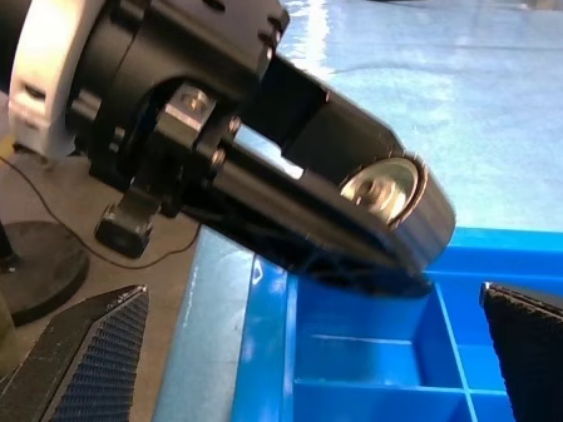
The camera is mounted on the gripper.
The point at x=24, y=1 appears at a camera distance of 0.113 m.
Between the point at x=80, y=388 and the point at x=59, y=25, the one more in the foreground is the point at x=80, y=388.
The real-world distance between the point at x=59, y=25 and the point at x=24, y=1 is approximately 0.014 m.
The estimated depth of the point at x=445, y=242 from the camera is 0.151 m.
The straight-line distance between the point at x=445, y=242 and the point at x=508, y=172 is 0.252 m.
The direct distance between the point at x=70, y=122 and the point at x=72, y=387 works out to 0.072 m.
